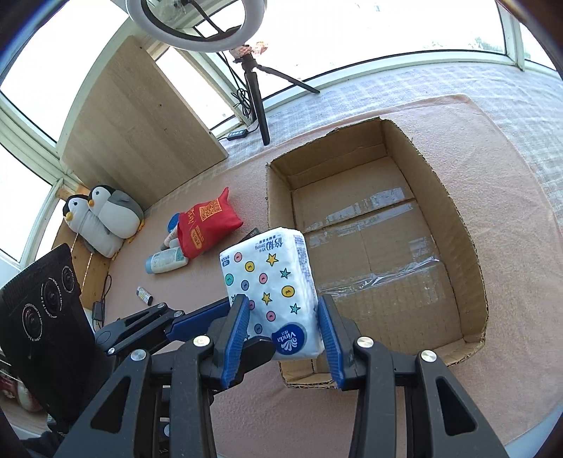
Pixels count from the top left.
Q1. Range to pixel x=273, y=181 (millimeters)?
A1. Approx. 266 millimeters

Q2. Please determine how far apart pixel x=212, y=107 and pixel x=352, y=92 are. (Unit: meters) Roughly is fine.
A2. Approx. 0.38 meters

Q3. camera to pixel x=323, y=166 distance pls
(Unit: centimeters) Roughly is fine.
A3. Approx. 28 centimeters

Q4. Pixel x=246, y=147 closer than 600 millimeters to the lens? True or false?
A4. True

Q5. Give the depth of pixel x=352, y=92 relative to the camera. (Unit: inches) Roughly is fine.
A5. Approx. 14 inches

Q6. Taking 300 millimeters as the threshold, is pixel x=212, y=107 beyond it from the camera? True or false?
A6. True

